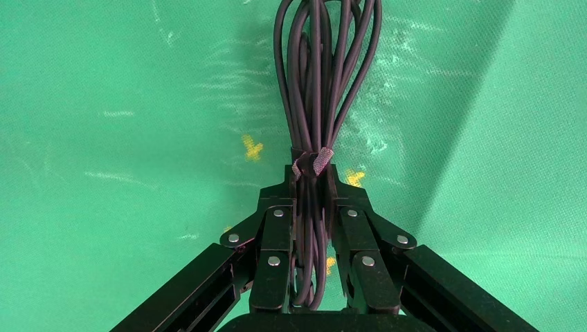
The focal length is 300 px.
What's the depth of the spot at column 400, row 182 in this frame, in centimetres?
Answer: about 17.7 cm
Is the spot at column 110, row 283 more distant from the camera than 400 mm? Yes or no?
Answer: no
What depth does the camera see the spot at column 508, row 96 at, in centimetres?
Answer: about 15.9 cm
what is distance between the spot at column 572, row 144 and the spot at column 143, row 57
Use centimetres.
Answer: about 24.2 cm
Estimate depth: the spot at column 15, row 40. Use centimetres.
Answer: about 17.4 cm
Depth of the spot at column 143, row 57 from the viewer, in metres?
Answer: about 0.171 m
